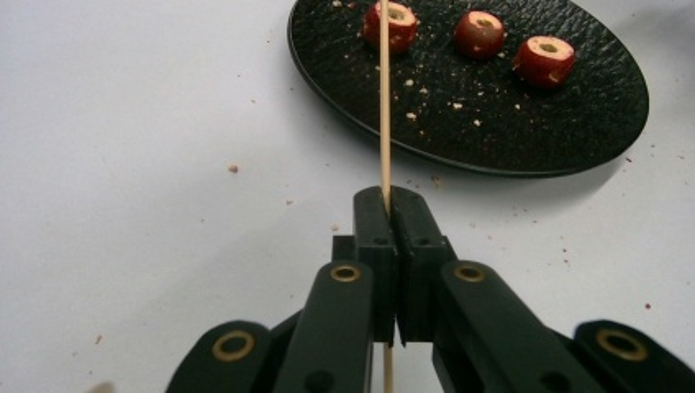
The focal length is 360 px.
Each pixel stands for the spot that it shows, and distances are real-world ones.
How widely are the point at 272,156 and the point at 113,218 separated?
0.07 meters

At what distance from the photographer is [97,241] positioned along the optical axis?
141 mm

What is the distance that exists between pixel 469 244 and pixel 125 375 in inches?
5.45

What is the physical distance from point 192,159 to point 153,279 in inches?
2.34

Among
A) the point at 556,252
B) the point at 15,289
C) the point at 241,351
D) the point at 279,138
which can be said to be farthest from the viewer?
the point at 279,138

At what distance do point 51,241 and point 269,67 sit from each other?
13.9cm

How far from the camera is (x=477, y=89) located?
0.673ft

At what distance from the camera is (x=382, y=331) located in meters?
0.08

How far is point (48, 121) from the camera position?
174 millimetres

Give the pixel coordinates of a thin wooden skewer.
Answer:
(382, 99)

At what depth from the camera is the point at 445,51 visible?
0.737 feet

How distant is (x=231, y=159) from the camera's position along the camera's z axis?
171 mm

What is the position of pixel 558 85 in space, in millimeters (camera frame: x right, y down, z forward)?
(124, -66, 209)

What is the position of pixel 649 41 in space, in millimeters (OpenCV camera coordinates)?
(234, -120, 274)

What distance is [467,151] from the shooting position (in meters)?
0.16

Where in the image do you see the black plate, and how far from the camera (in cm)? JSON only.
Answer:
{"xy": [492, 140], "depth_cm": 17.5}

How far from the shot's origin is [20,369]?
0.12 metres

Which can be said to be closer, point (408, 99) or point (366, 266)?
point (366, 266)
